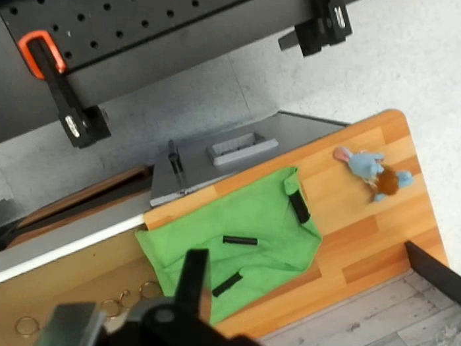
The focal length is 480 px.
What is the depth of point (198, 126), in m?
1.203
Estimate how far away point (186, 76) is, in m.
1.170
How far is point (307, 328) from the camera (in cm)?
70.2
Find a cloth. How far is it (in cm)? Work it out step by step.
Pixel: (251, 213)
Edges: (215, 201), (257, 298)
Span in pixels = sqrt((257 - 215)^2 + (298 - 201)^2) = 106 px
Physical span ≈ 15.0 cm
Depth = focal length * physical span / span in pixels = 480 * 15.0 / 106 = 67.9 cm
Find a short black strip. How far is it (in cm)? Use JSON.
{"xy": [234, 278], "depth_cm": 67.8}
